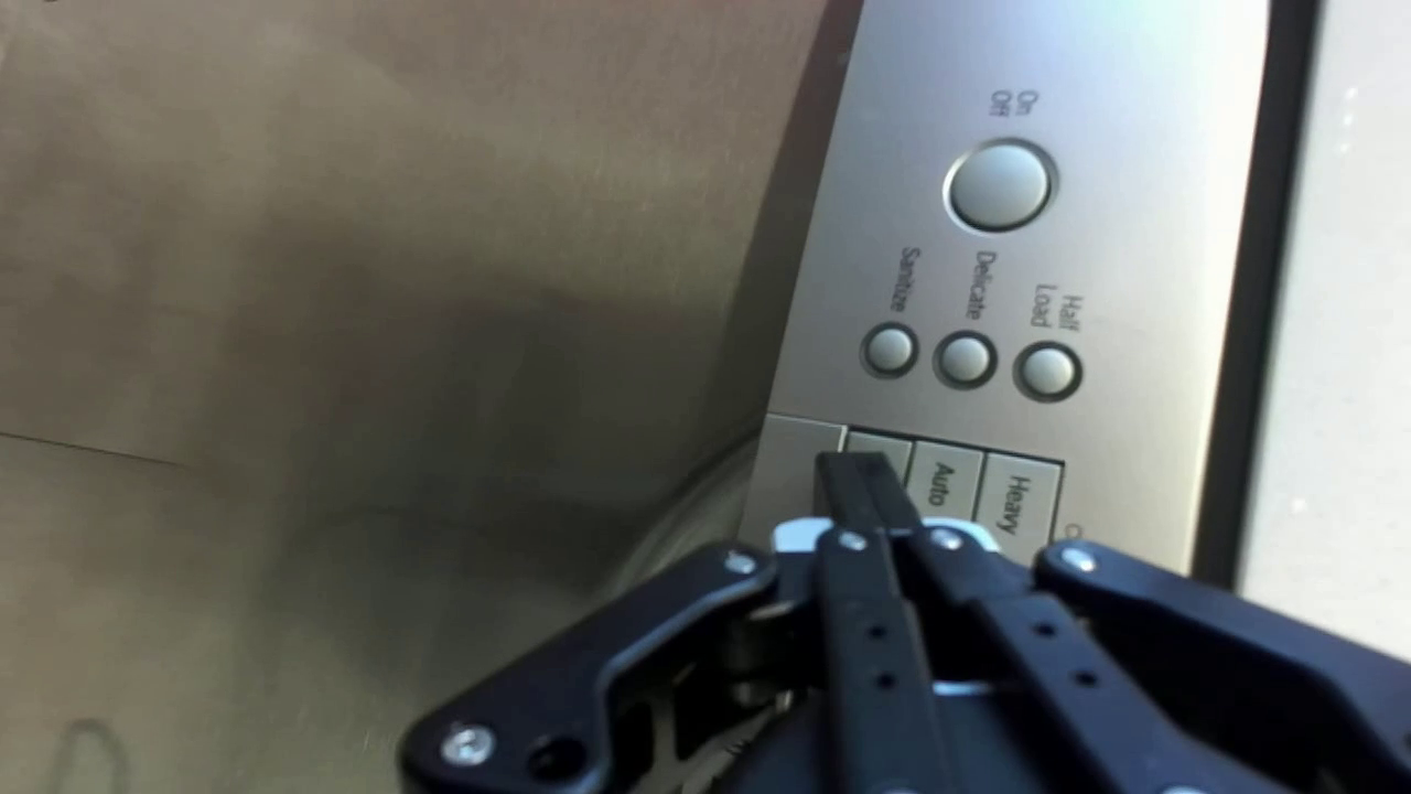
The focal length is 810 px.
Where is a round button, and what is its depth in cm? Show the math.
Pixel: (1051, 371)
Edge pixels: (1048, 343), (1048, 400)
Apparent span = 400 - 343 = 57 px
True span: about 1.2 cm
Distance = focal length * true span / apparent span = 810 * 1.2 / 57 = 17.1 cm
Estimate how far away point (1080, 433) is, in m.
0.17
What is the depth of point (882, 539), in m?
0.13
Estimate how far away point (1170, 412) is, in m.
0.16
